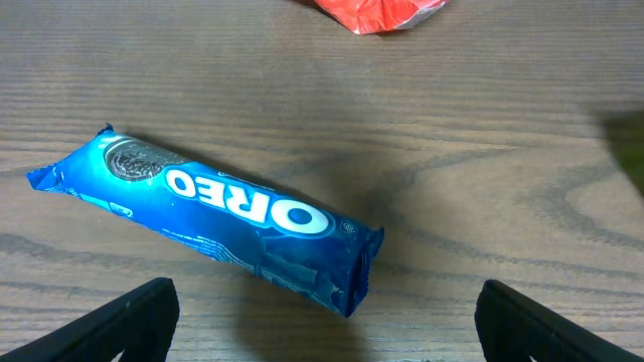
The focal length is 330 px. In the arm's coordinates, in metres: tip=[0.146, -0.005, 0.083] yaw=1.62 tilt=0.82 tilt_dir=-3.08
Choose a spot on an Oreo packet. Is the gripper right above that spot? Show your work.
Oreo packet: at (303, 246)
Going straight down, the gripper lands at: (323, 300)
Gap right in the image ~ -0.010 m
Gap up in the image ~ 0.025 m
Image right, in the arm's axes = (cos(yaw), sin(yaw)) = (cos(1.62), sin(1.62)) = (-0.049, 0.999)
Image up, in the arm's axes = (-sin(yaw), cos(yaw)) = (-0.999, -0.049)
Move = gap right * image right + gap up * image up = -0.010 * (-0.049, 0.999) + 0.025 * (-0.999, -0.049) = (-0.024, -0.011) m
Target = tip + move = (0.146, -0.005) + (-0.024, -0.011) = (0.122, -0.016) m
Length of the move = sqrt((-0.024)**2 + (-0.011)**2) = 0.026 m
Lined up (within 0.02 m)? 0.026 >= 0.02, so no
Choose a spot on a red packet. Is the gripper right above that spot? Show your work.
Red packet: at (380, 19)
Going straight down, the gripper lands at: (323, 300)
Gap right in the image ~ 0.039 m
Gap up in the image ~ 0.190 m
Image right, in the arm's axes = (cos(yaw), sin(yaw)) = (cos(1.62), sin(1.62)) = (-0.049, 0.999)
Image up, in the arm's axes = (-sin(yaw), cos(yaw)) = (-0.999, -0.049)
Move = gap right * image right + gap up * image up = 0.039 * (-0.049, 0.999) + 0.190 * (-0.999, -0.049) = (-0.192, 0.030) m
Target = tip + move = (0.146, -0.005) + (-0.192, 0.030) = (-0.046, 0.025) m
Length of the move = sqrt((-0.192)**2 + 0.030**2) = 0.194 m
Lined up (within 0.02 m)? 0.194 >= 0.02, so no
